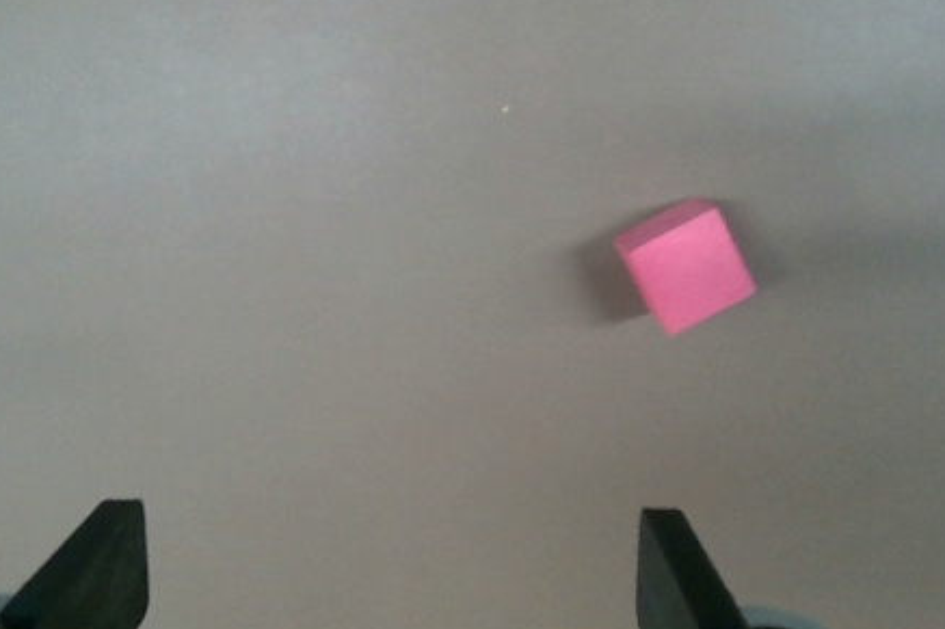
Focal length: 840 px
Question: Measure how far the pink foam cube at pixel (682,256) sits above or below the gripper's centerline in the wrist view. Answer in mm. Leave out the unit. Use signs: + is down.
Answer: -21

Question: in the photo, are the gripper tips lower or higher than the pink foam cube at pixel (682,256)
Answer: lower

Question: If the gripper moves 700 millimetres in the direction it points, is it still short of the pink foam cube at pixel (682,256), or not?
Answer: no

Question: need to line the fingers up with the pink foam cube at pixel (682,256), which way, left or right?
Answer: right

